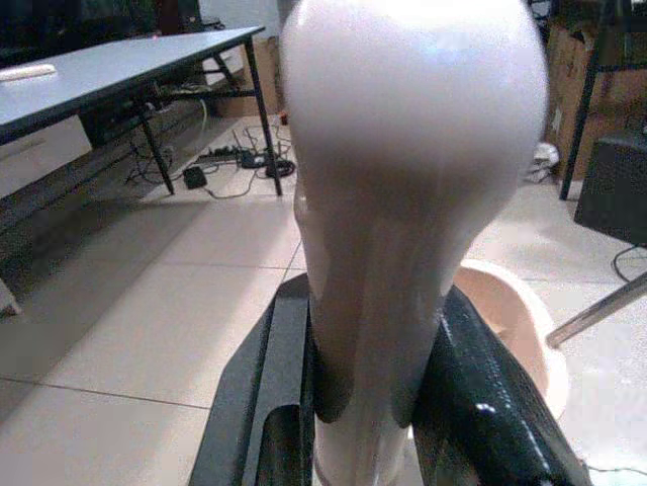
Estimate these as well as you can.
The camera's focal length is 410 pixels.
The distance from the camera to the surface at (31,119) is 69 centimeters.
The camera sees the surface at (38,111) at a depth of 70 centimeters.
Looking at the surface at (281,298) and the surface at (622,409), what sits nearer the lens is the surface at (281,298).
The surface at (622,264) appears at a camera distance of 110 centimeters.
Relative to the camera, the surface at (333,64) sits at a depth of 5 centimeters.
